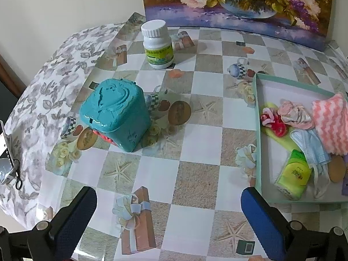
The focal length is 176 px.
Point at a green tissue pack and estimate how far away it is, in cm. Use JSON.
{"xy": [295, 174], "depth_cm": 20.2}
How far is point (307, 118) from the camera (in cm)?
20.1
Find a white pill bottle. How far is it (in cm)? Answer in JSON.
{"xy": [157, 40], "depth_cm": 30.8}
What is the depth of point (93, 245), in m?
0.215
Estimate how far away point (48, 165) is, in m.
0.284
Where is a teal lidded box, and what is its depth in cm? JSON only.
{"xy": [117, 115], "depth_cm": 21.6}
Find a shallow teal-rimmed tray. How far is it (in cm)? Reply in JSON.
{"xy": [257, 125], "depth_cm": 25.1}
